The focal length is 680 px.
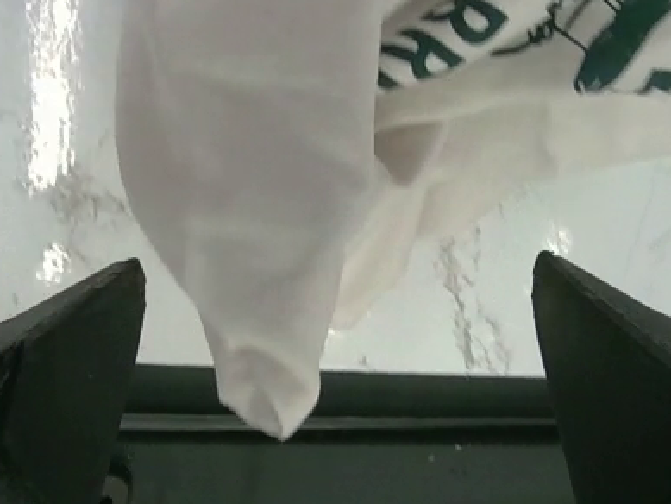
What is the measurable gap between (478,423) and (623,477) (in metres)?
0.26

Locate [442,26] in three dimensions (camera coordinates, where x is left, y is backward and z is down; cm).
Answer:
(-3.2, -19.9, -6.8)

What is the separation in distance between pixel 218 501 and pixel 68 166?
0.18 m

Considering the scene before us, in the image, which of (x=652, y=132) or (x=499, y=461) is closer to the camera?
(x=652, y=132)

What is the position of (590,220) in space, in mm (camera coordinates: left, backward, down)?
(-121, -319, -15)

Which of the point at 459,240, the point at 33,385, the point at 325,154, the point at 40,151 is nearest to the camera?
the point at 33,385

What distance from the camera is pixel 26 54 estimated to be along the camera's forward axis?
0.795ft

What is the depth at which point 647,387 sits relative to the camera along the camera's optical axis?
9.5 centimetres

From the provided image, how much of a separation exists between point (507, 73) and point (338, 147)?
77 millimetres

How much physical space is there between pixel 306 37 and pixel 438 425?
22.5cm

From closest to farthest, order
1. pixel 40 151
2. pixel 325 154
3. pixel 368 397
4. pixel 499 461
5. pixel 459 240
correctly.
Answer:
pixel 325 154 → pixel 40 151 → pixel 459 240 → pixel 368 397 → pixel 499 461

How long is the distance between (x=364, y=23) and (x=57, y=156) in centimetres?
13.9

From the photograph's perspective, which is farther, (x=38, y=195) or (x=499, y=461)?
(x=499, y=461)

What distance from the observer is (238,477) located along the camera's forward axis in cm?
33.2

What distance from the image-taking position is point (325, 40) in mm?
189

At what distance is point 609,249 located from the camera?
1.076ft

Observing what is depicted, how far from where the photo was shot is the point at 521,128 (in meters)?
0.26

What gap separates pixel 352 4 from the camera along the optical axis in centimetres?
18.9

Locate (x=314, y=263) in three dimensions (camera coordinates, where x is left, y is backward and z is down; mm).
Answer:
(6, -186, 3)

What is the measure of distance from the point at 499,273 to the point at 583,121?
0.09 meters

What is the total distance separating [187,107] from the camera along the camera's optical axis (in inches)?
7.67

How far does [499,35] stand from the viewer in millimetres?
199

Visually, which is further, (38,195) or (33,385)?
(38,195)
